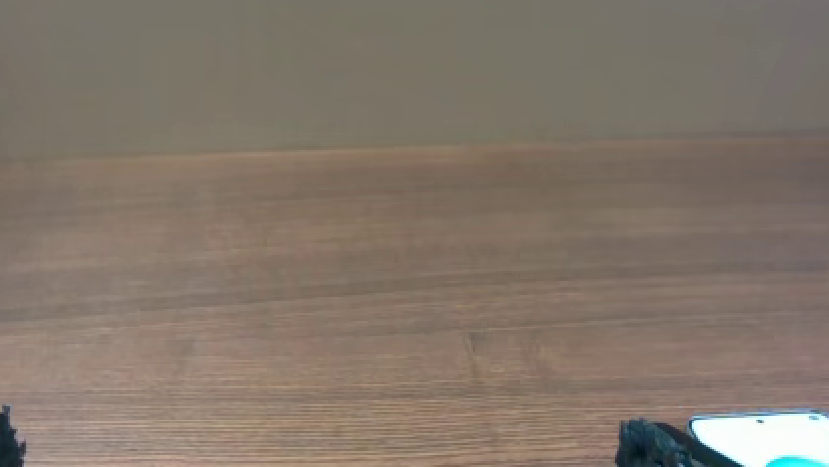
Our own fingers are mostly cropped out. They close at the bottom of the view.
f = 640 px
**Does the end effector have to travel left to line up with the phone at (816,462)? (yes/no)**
no

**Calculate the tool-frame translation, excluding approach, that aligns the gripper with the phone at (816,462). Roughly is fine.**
right: 21 centimetres, down: 15 centimetres

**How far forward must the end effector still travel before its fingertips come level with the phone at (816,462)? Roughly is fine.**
14 centimetres

